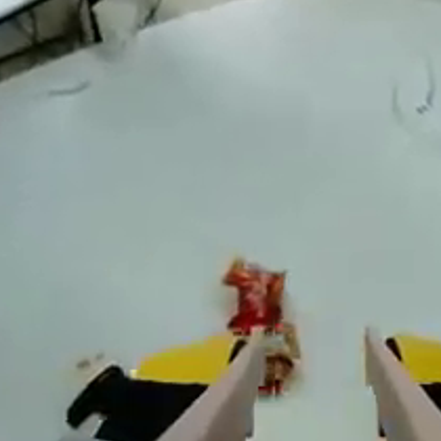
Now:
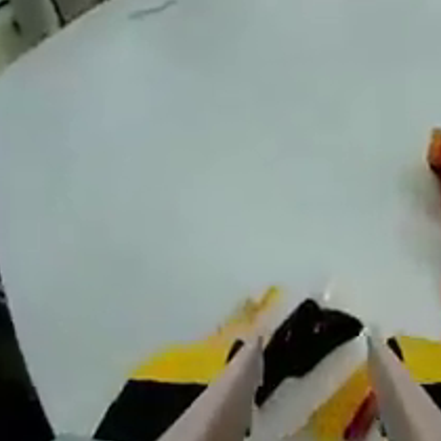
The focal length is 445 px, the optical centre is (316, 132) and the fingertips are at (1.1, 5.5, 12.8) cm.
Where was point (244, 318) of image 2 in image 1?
[79, 374]
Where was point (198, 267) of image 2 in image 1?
[57, 328]
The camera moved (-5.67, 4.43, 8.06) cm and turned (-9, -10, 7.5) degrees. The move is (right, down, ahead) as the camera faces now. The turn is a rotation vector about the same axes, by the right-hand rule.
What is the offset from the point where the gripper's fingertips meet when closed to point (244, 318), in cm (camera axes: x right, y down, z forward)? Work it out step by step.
Match in image 1: (79, 374)
Lens distortion: too large to triangulate
Depth by eye ~ 19.7 cm
Right of the camera ~ -3.4 cm
Down from the camera ~ 8.8 cm
From the fingertips = (right, down, depth) - fingertips = (-3.4, 8.8, 19.7) - (1.1, 5.5, 12.8) = (-4.5, 3.3, 6.9) cm
Between the fingers? no
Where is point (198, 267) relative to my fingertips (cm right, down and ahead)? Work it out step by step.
Match in image 1: (57, 328)
Lens distortion: too large to triangulate
Depth by eye ~ 24.3 cm
Right of the camera ~ -6.8 cm
Down from the camera ~ 7.8 cm
From the fingertips = (right, down, depth) - fingertips = (-6.8, 7.8, 24.3) - (1.1, 5.5, 12.8) = (-7.9, 2.3, 11.5) cm
Between the fingers? no
